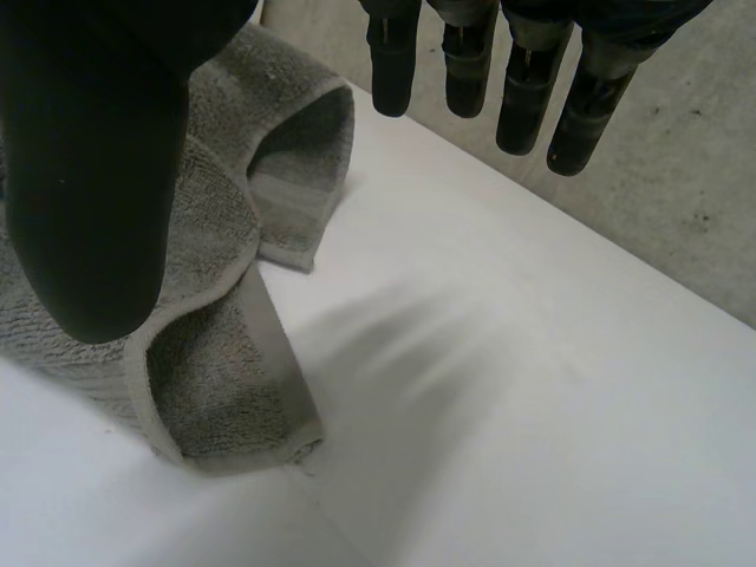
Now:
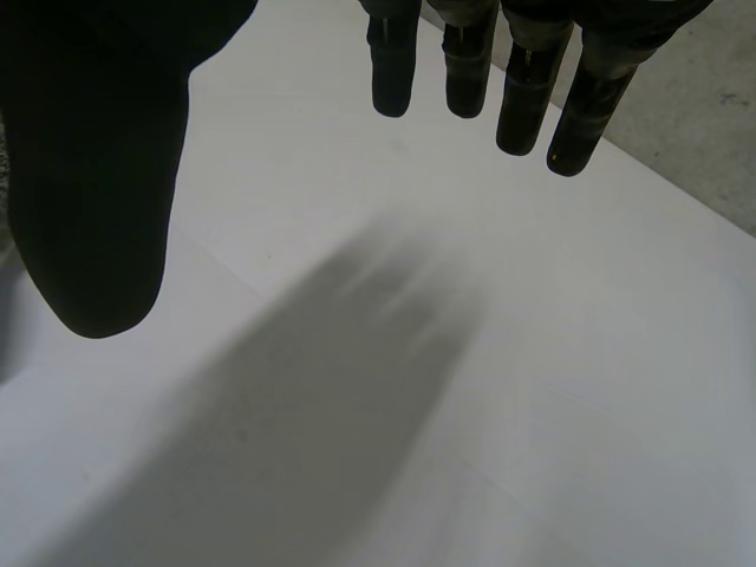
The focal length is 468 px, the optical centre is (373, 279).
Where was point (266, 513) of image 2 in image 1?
out of view
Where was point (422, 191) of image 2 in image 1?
[616, 445]
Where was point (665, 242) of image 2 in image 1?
out of view
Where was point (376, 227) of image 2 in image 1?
[583, 516]
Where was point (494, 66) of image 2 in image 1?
[621, 249]
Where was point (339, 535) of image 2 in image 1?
out of view
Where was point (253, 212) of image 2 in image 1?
[438, 503]
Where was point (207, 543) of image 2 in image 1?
out of view
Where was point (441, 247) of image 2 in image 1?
[669, 547]
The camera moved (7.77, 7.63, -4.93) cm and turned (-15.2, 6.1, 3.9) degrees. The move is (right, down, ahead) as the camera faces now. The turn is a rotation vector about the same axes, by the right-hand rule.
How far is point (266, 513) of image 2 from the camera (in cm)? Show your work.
Match in image 1: out of view, so can't triangulate
Depth ≈ 17.2 cm
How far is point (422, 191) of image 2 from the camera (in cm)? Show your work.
Match in image 1: (616, 445)
Lens distortion: small
Corrected for the turn = (616, 445) rotated by (15.2, -6.1, -3.9) degrees = (551, 297)
Parallax in x = 551 − 422 = 129 px
Pixels from centre = 551 − 373 = 178 px
Depth = (focal length × move right − pixels from centre × move ahead) ÷ parallax = (468 × 7.77 − 178 × (-4.93)) ÷ 129 = (3636.36 − (-877.54)) ÷ 129 = 4513.9 ÷ 129 = 35.0 cm
